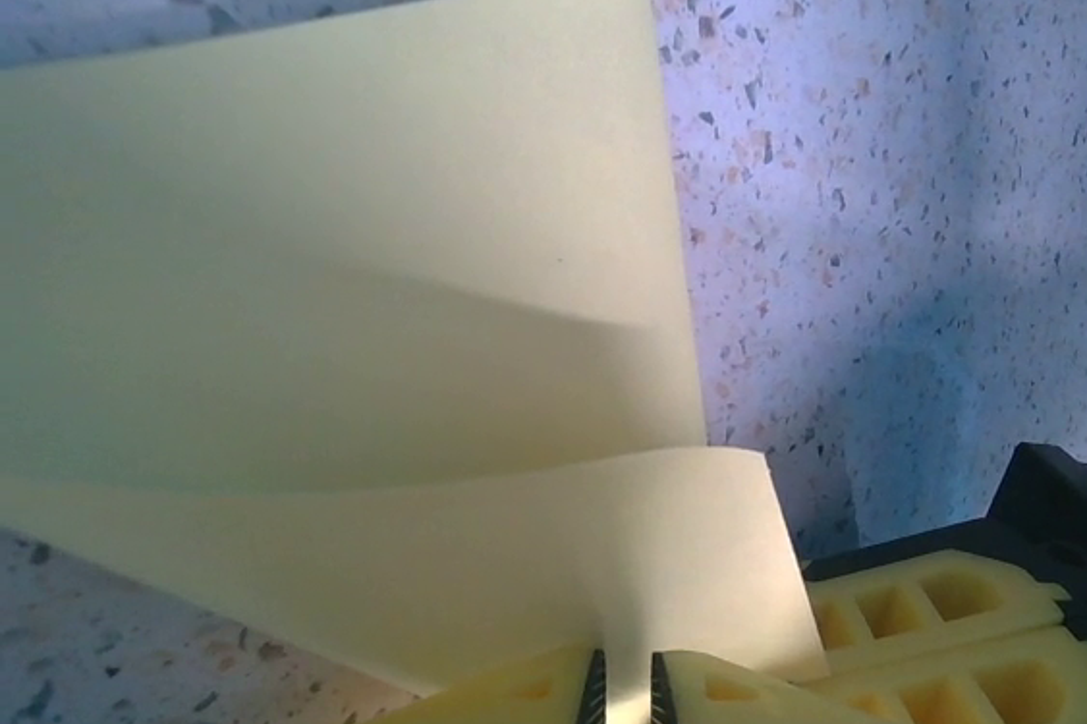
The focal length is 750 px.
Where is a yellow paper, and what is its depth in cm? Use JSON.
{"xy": [367, 250], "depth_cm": 7.4}
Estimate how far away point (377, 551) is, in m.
0.080
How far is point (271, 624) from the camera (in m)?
0.078
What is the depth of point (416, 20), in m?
0.074
